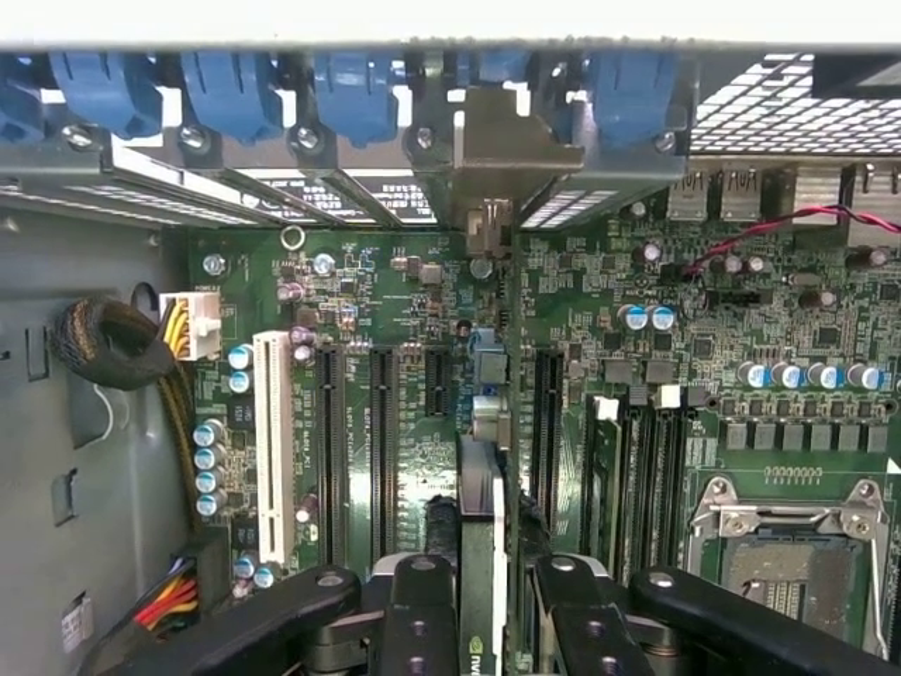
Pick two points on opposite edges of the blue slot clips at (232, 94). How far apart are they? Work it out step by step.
Physical span ≈ 1.2 cm
Opposite edges: (192, 104), (270, 85)
Span in the image = sqrt((270 - 192)^2 + (104 - 85)^2) = 80 px
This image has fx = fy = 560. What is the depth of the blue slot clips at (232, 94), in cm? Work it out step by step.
Depth = focal length * physical span / span in the image = 560 * 1.2 / 80 = 8.4 cm
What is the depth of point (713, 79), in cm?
9.9
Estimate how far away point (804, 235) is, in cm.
19.4
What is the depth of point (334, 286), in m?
0.207
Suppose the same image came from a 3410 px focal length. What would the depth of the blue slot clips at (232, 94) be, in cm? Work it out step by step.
Depth = focal length * physical span / span in the image = 3410 * 1.2 / 80 = 51.1 cm
